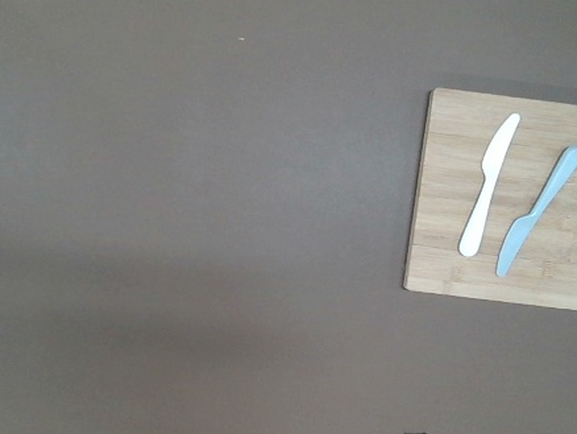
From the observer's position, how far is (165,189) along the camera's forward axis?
2.012 feet

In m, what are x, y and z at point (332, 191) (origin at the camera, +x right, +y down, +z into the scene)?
(0.053, -0.029, 0.614)

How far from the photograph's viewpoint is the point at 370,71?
24.09 inches

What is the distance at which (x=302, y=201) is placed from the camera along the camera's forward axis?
0.614 metres

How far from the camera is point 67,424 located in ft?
2.025

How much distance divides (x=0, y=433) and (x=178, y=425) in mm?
226

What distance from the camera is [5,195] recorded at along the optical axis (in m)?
0.612

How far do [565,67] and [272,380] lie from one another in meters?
0.512

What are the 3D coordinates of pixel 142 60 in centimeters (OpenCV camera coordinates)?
(-17.0, -18.3, 61.1)

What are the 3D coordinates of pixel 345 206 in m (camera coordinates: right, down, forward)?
(0.069, -0.012, 0.614)

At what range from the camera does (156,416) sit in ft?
2.026

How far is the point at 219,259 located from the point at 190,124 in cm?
16.3

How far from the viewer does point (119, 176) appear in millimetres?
613

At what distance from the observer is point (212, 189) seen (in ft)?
2.013

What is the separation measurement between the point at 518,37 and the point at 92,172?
52.6 centimetres

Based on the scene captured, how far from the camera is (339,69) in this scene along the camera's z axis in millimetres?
612

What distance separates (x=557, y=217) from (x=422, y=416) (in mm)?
291

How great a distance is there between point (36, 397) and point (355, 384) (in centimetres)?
39.9
